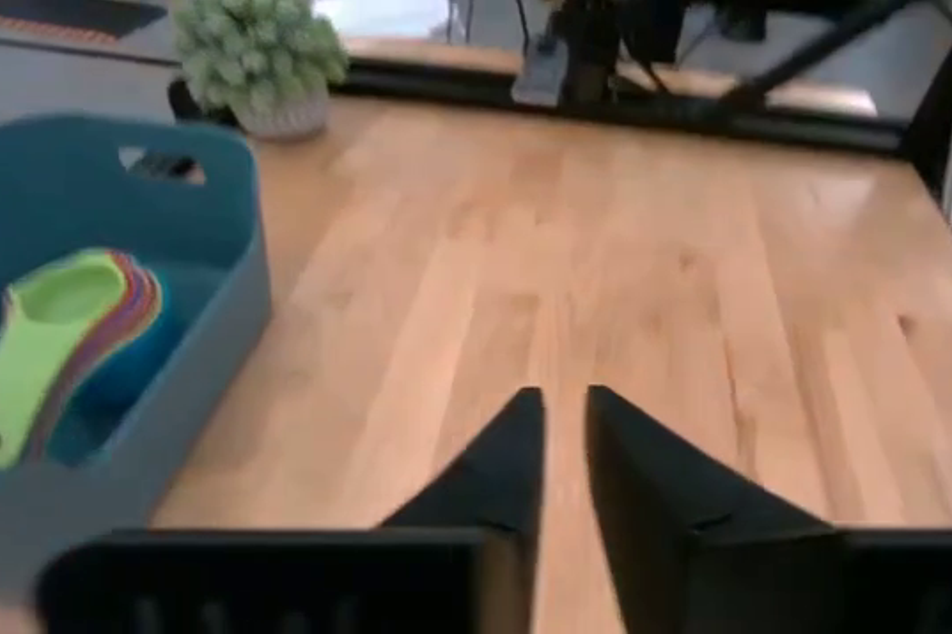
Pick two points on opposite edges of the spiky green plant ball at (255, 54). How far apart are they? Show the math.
True size ≈ 14.5 cm
Opposite edges: (178, 54), (346, 54)
Size in the image = 346 - 178 = 168 px
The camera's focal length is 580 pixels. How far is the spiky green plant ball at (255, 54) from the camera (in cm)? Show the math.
Distance = focal length × true size / size in the image = 580 × 14.5 / 168 = 50.1 cm
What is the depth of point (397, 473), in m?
0.337
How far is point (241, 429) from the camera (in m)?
0.354
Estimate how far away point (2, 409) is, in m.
0.271
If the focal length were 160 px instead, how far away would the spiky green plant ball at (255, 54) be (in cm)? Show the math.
Distance = focal length × true size / size in the image = 160 × 14.5 / 168 = 13.8 cm
